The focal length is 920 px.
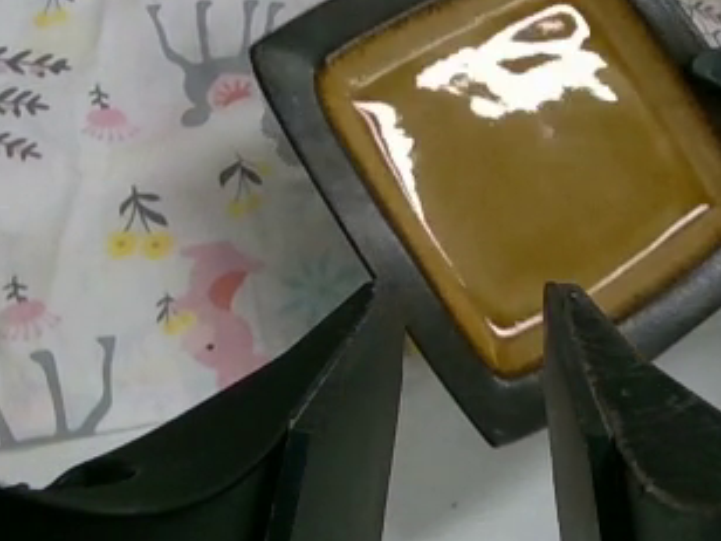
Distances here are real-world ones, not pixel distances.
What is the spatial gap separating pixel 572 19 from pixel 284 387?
33.1cm

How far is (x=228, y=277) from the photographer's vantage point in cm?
43.5

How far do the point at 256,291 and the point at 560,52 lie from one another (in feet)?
0.578

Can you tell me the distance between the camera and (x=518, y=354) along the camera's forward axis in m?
0.346

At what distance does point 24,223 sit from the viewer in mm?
419

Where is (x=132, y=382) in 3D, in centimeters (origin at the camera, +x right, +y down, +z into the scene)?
(-9.4, 4.6, 40.7)

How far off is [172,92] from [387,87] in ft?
0.478

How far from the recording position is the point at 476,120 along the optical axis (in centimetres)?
36.8

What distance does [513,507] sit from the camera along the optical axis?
434 mm

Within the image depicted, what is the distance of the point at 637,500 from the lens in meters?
0.062

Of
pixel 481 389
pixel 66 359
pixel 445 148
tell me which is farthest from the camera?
pixel 66 359

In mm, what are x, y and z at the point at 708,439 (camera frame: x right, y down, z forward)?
(31, 15, 79)

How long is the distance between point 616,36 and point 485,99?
7.5cm

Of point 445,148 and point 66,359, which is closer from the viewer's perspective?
point 445,148

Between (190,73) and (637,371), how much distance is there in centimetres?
40.3

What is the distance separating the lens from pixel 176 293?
426mm

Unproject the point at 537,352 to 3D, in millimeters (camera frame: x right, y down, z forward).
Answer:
(68, 31, 348)

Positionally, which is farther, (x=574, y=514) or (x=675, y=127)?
(x=675, y=127)

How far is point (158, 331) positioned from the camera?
1.370ft

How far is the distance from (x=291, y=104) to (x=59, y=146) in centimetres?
14.8

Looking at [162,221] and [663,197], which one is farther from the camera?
[162,221]

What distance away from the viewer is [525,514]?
1.427 feet

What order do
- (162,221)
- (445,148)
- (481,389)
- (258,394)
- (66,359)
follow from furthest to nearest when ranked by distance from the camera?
(162,221) → (66,359) → (445,148) → (481,389) → (258,394)
